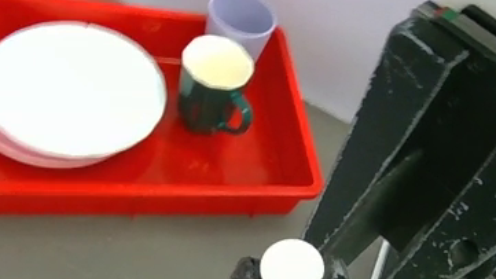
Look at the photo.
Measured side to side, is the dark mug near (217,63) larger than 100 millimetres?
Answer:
no
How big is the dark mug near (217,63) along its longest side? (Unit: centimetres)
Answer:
11.8
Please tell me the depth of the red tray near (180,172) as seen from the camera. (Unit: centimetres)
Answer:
68.3
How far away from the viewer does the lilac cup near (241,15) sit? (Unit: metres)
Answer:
0.716
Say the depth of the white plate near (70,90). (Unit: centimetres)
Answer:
65.4
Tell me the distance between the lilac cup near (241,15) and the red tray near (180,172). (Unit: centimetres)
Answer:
22.6
